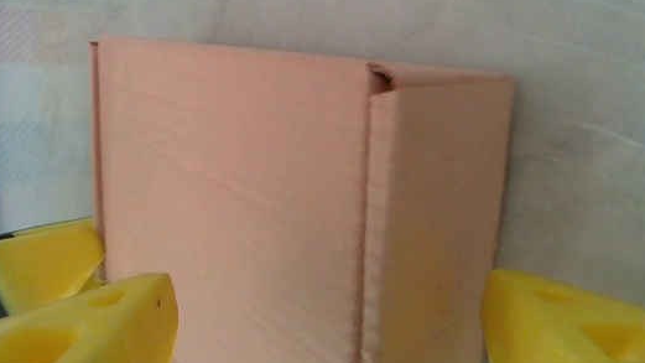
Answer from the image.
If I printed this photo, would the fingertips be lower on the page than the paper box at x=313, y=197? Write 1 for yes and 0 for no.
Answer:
1
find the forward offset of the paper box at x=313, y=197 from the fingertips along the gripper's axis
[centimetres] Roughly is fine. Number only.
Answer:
1
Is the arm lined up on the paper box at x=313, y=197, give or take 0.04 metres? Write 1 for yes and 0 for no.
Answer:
1
